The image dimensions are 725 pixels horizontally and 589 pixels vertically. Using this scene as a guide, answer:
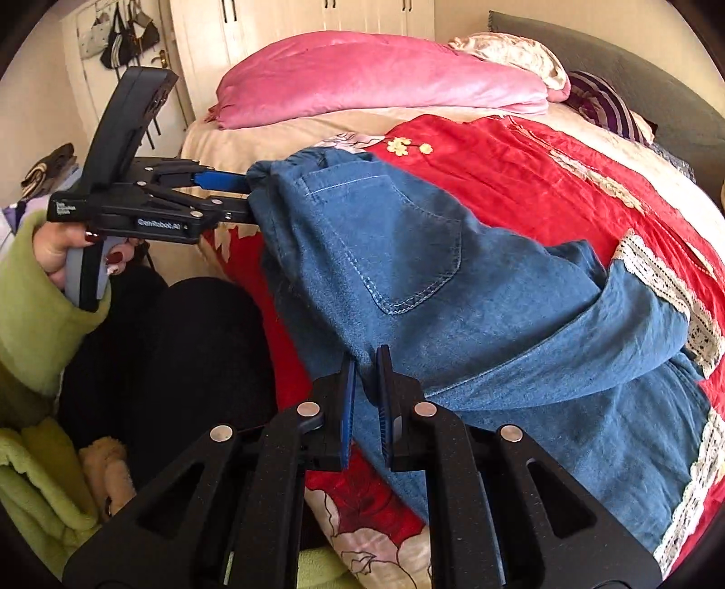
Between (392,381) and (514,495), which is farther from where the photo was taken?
(392,381)

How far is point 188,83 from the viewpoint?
1.26 meters

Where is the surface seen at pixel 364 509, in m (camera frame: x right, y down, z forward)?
(0.002, 0.125, 0.122)

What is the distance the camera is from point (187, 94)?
157.2 cm

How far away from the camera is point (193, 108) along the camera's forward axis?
142.9cm

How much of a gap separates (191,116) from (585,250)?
2.76 meters

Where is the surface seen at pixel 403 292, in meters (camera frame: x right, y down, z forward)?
(0.025, 0.001, 0.166)

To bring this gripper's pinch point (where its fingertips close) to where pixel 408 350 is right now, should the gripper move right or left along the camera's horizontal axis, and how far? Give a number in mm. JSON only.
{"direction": "right", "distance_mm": 24}

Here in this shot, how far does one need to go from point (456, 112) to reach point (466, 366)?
26.73 inches

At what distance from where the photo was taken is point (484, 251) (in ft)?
0.57

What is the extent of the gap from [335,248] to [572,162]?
1.628 feet

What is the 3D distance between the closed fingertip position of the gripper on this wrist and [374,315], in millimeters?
31

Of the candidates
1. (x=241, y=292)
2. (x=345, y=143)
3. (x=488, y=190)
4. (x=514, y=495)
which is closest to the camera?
(x=514, y=495)

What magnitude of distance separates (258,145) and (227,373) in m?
0.40

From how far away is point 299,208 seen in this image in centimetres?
14.9

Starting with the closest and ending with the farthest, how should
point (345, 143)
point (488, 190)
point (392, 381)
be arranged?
point (392, 381), point (488, 190), point (345, 143)

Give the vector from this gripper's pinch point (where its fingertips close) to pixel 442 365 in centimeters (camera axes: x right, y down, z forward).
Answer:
(4.1, 0.3, 1.1)

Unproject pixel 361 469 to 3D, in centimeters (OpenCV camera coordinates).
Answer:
(0.0, 10.1, 13.5)

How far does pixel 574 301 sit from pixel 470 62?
0.80 m

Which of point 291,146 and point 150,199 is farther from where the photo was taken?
point 291,146

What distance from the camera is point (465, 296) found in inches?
6.13

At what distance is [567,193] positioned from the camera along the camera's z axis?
0.27 metres

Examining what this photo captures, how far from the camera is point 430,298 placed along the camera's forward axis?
161 mm

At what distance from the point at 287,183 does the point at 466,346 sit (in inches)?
5.62

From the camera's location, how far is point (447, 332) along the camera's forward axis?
14.6 cm

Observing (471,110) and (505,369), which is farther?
(471,110)

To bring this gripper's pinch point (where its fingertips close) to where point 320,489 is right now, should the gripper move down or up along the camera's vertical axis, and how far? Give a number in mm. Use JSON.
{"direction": "down", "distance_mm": 86}
